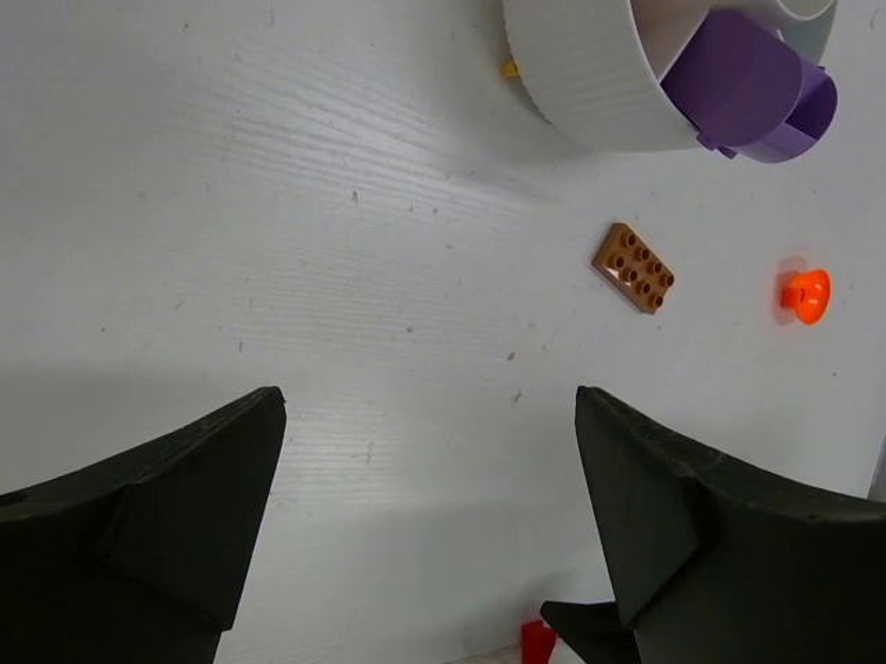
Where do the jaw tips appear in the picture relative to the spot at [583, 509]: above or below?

The jaw tips appear above the spot at [583, 509] in the picture.

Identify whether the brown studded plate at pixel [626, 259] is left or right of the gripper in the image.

In the photo, the brown studded plate at pixel [626, 259] is found to the right of the gripper.

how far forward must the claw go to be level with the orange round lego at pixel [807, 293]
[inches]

The remaining forward travel before the fingers are even with the orange round lego at pixel [807, 293] is 9.0 in.

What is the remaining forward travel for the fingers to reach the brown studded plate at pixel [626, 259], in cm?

For the fingertips to be even with the brown studded plate at pixel [626, 259], the arm must advance 17.3 cm.

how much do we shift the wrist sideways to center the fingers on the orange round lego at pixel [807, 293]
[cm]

Laterally, the orange round lego at pixel [807, 293] lies away from the gripper tips by 30.7 cm to the right.

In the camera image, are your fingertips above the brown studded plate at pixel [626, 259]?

No.

